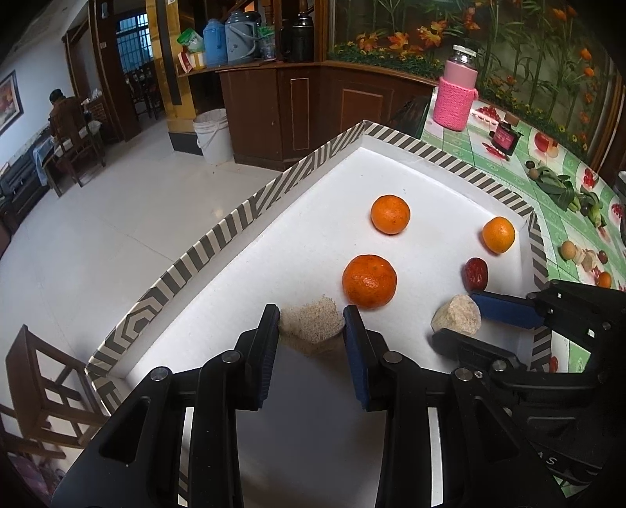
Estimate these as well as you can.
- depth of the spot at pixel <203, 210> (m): 1.337
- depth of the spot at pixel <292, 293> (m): 0.148
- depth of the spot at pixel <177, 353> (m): 0.117
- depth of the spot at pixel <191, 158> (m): 1.743
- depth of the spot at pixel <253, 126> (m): 1.341
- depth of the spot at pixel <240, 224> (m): 0.147
